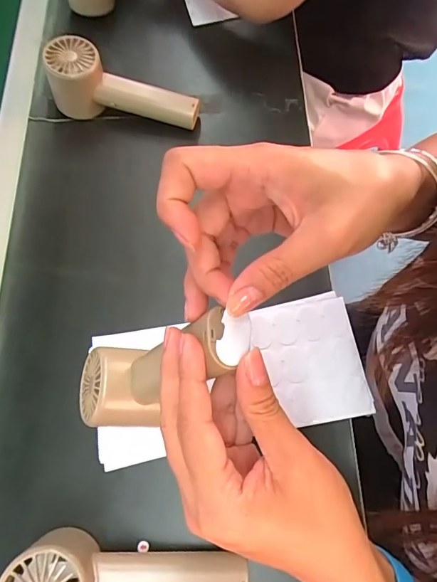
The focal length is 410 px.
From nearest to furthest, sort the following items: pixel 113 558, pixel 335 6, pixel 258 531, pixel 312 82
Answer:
pixel 258 531
pixel 113 558
pixel 335 6
pixel 312 82

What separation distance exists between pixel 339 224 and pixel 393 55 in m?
0.57

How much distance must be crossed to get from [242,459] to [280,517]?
0.04 metres

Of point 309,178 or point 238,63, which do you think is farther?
point 238,63

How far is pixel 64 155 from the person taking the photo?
0.42 m

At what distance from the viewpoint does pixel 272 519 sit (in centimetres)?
17.5

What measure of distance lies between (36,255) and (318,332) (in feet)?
0.89

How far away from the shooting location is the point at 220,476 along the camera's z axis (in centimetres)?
17.6

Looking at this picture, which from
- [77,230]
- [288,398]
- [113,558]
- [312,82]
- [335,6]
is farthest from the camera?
[312,82]

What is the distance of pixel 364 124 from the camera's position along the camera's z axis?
0.67m

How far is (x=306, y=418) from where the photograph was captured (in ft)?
1.08

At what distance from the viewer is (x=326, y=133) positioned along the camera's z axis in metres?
0.66

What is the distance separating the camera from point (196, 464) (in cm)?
17.8

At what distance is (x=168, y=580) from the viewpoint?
0.27 m

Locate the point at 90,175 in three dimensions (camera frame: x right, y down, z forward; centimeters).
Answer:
(-13.3, -12.0, 42.1)

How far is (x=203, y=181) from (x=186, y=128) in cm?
28.2

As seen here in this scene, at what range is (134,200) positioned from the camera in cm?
43.0

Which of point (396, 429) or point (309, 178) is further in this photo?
point (396, 429)

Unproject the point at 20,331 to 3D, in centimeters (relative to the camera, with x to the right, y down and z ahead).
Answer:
(-17.6, 3.6, 36.2)

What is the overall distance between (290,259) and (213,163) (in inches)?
2.17

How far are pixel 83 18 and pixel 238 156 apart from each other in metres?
0.44

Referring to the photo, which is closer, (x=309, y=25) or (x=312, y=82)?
(x=309, y=25)

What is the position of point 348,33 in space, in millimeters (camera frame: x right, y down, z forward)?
(167, -331, 521)
